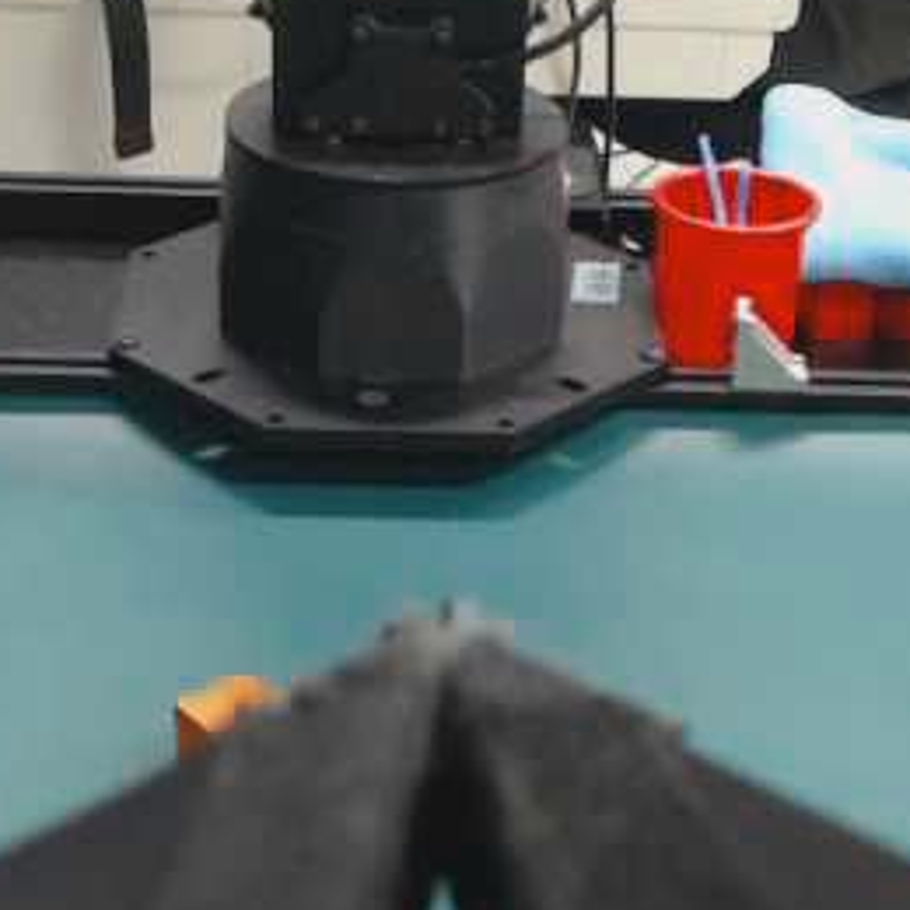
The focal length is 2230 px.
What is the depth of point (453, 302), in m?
0.727
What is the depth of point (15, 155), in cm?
136.9
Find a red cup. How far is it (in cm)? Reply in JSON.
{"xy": [726, 264], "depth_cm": 80.0}
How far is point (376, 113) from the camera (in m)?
0.696
